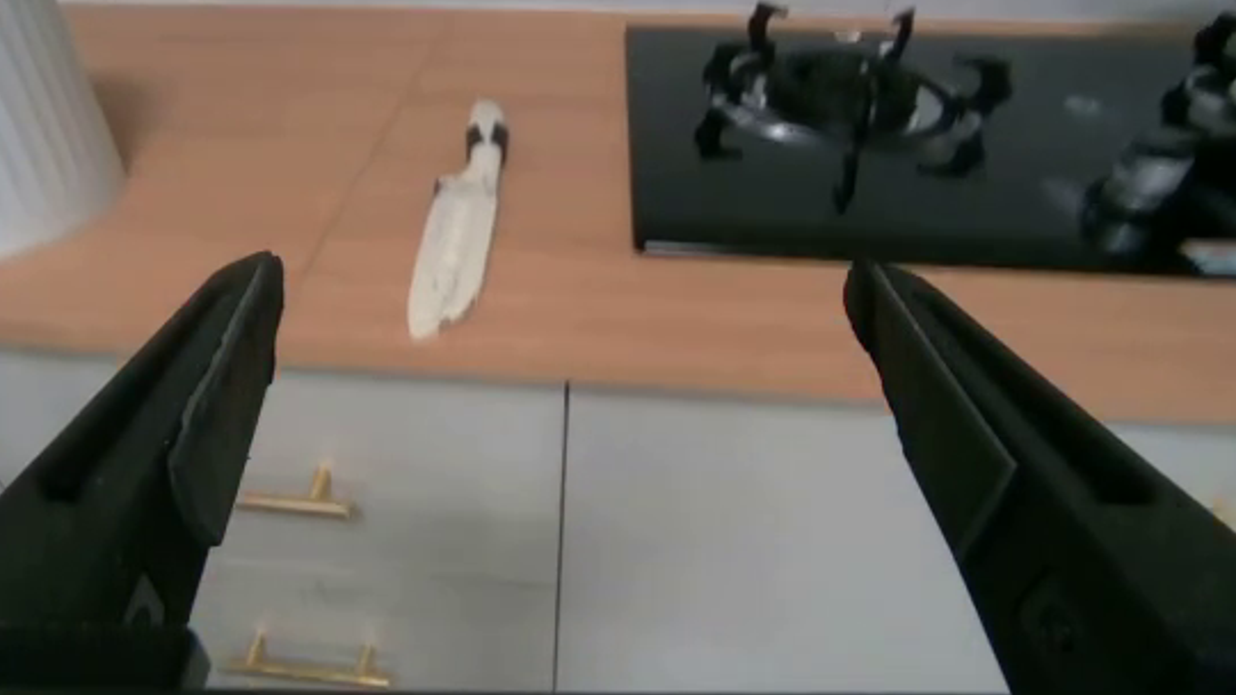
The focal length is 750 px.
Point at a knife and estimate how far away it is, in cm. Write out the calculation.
Pixel: (458, 232)
Endpoints: (428, 215), (491, 228)
Size in the image = sqrt((491 - 428)^2 + (228 - 215)^2) = 64 px
Actual size ≈ 4.0 cm
Distance = focal length * actual size / size in the image = 750 * 4.0 / 64 = 46.9 cm
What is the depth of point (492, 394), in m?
0.42
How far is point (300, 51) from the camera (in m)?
0.70
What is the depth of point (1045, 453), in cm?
8.1
